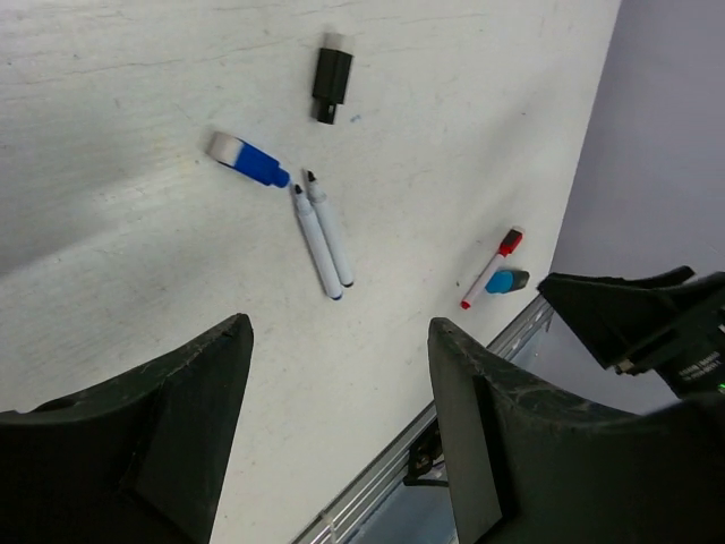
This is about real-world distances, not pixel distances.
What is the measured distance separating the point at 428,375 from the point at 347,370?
0.516 feet

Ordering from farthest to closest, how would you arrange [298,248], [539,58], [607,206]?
1. [607,206]
2. [539,58]
3. [298,248]

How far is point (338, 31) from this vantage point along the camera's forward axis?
8.42 inches

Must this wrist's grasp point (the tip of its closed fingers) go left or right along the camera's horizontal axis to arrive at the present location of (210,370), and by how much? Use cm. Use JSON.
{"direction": "left", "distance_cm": 3.0}

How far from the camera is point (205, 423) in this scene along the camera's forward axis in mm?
107

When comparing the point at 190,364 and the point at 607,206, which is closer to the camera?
the point at 190,364

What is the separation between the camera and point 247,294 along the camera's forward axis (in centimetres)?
23.7

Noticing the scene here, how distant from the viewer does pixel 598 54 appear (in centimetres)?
47.8

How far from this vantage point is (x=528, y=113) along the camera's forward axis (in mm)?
405

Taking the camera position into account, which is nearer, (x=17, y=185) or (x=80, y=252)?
(x=17, y=185)

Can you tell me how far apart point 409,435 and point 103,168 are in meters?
0.435

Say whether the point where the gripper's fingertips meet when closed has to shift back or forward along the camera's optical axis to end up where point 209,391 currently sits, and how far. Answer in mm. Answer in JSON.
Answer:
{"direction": "back", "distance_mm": 40}

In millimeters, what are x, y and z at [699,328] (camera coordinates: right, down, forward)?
(243, 36, 310)

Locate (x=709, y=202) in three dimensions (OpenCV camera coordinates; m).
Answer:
(0.427, -0.089, 0.528)

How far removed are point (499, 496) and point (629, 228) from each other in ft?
2.109

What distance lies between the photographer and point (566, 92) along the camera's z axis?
45.3cm

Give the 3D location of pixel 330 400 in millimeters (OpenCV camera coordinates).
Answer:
(-18, 96, 343)

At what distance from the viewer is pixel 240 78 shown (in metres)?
0.186

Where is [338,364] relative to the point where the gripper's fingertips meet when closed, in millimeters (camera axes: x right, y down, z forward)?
(-6, 49, 182)

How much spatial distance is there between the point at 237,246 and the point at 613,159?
0.552 metres

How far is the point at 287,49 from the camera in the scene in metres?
0.197

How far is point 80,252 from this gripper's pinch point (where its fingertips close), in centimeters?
10.2

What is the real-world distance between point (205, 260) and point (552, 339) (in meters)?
0.737

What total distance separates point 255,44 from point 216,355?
13.6 centimetres

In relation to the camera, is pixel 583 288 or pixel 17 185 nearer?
pixel 17 185

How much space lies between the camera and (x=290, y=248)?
247mm

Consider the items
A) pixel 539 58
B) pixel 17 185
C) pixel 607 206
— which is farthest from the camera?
pixel 607 206
